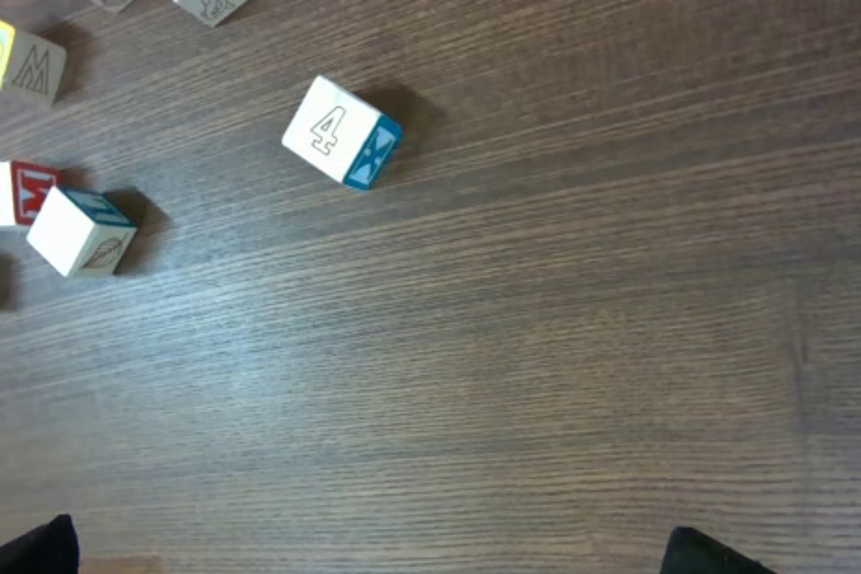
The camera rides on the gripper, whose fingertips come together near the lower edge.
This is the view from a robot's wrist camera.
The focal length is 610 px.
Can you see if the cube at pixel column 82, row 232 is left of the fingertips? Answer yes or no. yes
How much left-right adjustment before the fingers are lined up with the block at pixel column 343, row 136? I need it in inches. left: 0.4
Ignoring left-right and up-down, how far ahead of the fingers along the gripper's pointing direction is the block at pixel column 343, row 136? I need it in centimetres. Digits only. 16.5
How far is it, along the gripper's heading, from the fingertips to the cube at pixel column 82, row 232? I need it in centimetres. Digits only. 19.1
